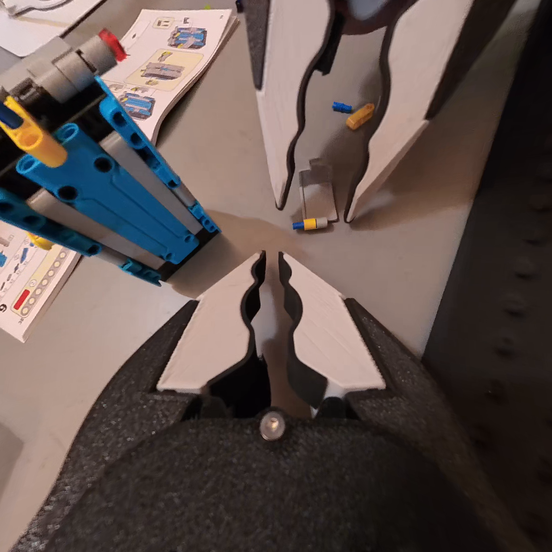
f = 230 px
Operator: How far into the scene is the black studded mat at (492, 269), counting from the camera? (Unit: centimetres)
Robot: 12.7 cm.
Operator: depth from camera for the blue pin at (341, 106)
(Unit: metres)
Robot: 0.191 m.
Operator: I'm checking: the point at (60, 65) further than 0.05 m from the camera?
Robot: Yes.
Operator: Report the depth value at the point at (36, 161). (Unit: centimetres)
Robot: 7.4 cm.
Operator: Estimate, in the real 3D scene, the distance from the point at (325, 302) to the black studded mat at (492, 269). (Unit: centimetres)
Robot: 10.5 cm.
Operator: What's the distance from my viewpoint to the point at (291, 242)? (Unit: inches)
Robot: 6.6 in.
